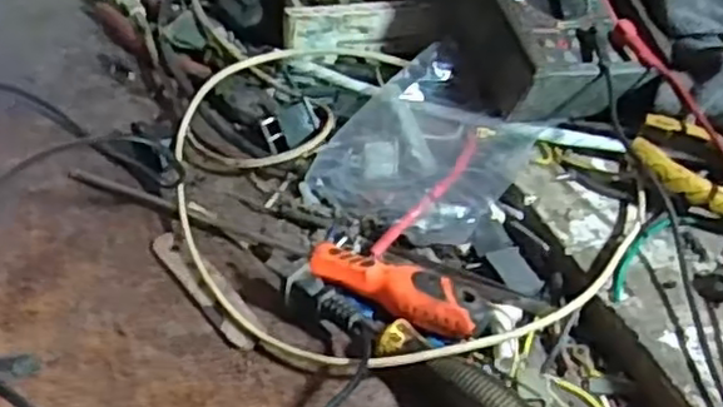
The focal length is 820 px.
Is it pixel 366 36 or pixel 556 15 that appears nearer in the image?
pixel 556 15

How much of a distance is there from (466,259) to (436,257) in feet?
0.05

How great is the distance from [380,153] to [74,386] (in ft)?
0.69

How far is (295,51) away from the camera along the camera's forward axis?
1.870 ft

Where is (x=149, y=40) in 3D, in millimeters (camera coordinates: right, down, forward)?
(-145, -112, 568)

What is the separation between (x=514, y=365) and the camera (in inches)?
15.29

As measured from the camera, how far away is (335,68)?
578 mm

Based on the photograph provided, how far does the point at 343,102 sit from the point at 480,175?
11.0 centimetres

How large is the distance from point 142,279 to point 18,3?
0.30m

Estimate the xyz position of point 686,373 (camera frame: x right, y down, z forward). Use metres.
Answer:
(0.146, 0.077, 0.369)

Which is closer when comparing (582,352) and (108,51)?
(582,352)

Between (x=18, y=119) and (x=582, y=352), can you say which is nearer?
(x=582, y=352)

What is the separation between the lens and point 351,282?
0.41 m

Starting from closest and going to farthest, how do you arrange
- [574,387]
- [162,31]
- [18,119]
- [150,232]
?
[574,387], [150,232], [18,119], [162,31]

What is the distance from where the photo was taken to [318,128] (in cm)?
49.4

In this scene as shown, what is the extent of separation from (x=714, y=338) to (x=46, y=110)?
0.40m

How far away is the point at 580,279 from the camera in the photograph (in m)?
0.41

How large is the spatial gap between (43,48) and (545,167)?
1.167 feet

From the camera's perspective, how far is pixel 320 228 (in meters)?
0.46

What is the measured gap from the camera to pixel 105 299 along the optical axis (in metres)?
0.41

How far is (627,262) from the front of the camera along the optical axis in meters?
0.42

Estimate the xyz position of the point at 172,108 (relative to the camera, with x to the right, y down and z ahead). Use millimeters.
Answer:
(-123, -62, 535)

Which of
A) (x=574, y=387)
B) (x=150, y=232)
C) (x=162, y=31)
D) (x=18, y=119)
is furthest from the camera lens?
(x=162, y=31)
